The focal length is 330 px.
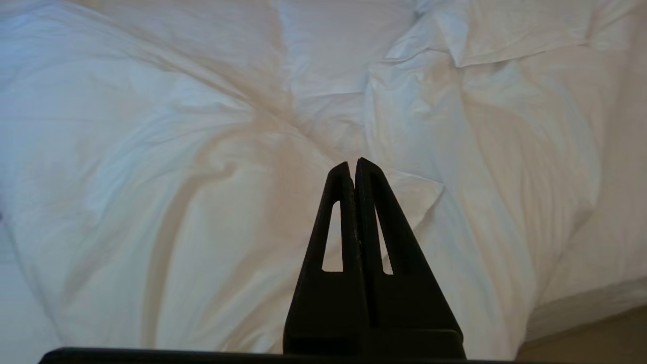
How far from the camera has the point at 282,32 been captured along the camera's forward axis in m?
0.60

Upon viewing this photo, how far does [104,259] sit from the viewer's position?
0.28m

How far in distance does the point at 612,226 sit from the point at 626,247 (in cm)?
3.5

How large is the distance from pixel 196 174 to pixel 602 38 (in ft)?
3.01

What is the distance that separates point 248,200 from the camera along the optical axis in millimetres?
309

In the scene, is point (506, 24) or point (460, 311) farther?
point (506, 24)

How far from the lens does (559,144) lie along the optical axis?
46.5cm

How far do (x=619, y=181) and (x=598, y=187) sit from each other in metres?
0.17

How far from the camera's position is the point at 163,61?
41.7 cm

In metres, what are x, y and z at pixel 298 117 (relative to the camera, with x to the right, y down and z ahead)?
(-0.041, -0.106, 0.496)

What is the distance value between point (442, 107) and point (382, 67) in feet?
0.48

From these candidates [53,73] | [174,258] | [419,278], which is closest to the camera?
[419,278]

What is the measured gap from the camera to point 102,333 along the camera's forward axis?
0.856 feet

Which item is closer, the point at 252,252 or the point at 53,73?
the point at 252,252

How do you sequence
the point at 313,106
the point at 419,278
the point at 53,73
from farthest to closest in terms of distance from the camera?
1. the point at 313,106
2. the point at 53,73
3. the point at 419,278

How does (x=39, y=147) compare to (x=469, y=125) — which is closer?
(x=39, y=147)

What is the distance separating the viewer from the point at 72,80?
37.5 cm

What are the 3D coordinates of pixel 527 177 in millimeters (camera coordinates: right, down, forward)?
(246, -12, 399)

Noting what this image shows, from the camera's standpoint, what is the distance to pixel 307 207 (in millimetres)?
337

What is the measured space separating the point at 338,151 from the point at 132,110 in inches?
10.15

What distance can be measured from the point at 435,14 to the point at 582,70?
0.29 metres

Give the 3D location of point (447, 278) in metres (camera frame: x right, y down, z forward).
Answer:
(0.126, 0.094, 0.341)

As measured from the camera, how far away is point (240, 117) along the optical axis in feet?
1.23
